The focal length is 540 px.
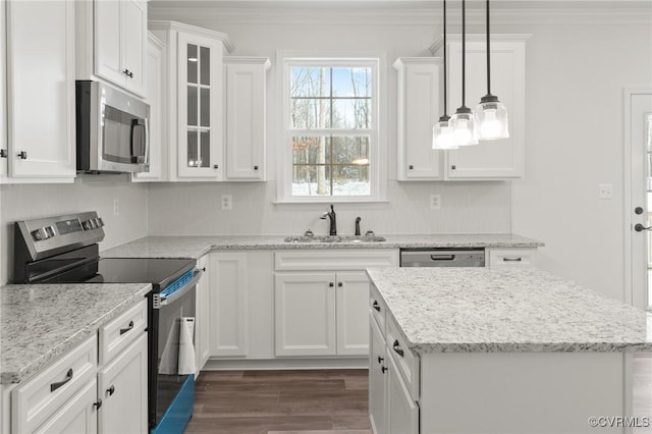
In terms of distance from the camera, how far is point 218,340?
3.76m

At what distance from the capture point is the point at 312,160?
4418mm

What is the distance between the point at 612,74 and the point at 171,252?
12.0 ft

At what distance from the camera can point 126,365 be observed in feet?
6.69

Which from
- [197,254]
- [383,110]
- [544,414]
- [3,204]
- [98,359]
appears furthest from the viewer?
[383,110]

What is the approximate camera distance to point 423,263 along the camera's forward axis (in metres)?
3.75

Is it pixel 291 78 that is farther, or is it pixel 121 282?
pixel 291 78

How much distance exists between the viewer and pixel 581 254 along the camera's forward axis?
4398mm

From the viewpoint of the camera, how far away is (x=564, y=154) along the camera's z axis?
4.37 meters

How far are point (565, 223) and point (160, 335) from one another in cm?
338

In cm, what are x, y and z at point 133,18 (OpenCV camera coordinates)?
(-100, -103, 283)

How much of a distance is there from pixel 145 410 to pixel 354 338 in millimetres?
1801

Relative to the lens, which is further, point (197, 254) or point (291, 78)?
point (291, 78)

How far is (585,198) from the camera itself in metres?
4.39

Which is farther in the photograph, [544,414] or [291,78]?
[291,78]

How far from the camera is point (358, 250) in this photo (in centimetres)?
376

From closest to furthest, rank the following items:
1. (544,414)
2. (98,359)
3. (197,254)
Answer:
1. (544,414)
2. (98,359)
3. (197,254)

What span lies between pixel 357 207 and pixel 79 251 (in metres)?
2.17

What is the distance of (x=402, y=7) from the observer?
4.19m

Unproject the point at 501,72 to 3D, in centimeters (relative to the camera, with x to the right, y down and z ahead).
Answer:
(128, -105, 397)

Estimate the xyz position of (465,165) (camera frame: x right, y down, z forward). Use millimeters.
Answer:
(1019, -377, 3988)

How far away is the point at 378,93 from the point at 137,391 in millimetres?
2971

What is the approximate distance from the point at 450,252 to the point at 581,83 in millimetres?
1862
